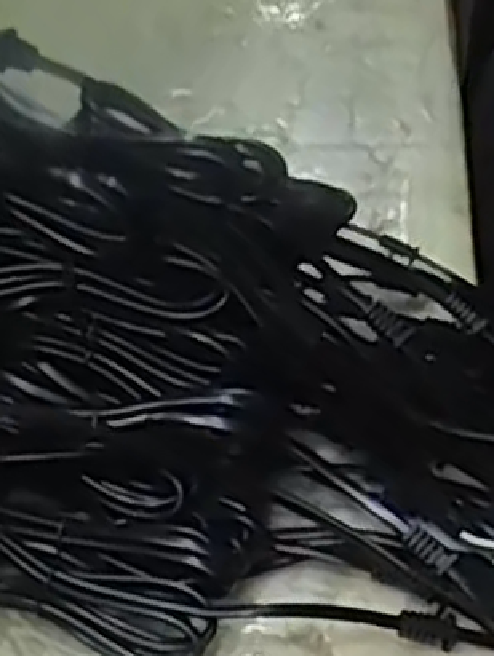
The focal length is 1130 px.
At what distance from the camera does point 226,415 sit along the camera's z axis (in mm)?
466

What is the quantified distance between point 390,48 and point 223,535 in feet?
1.573

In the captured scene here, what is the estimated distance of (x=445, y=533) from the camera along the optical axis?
0.493 meters

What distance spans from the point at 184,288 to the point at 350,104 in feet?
1.109

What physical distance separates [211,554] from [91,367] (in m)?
0.104

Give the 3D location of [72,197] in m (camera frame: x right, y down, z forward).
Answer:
(-0.071, -0.053, 0.470)

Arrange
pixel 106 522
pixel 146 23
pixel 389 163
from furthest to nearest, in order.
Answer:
pixel 146 23
pixel 389 163
pixel 106 522

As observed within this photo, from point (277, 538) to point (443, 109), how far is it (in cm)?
39.6

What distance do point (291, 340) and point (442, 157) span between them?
297 millimetres

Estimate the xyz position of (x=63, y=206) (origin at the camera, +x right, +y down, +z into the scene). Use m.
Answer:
(-0.076, -0.049, 0.471)

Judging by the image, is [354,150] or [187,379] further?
[354,150]

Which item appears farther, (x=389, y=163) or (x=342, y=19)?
(x=342, y=19)

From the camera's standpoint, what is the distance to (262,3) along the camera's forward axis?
35.82 inches

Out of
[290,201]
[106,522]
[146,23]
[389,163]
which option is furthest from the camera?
[146,23]

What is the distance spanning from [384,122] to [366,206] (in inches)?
3.35

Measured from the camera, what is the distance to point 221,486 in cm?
48.3

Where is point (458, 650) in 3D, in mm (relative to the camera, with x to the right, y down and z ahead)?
(87, 132, 452)

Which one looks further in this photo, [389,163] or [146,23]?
[146,23]

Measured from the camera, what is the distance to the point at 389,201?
2.327 feet

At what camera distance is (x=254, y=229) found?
0.507 m

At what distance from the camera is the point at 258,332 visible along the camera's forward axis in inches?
19.33

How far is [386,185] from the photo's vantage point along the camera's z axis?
72.3cm

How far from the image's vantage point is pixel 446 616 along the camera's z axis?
1.497 feet
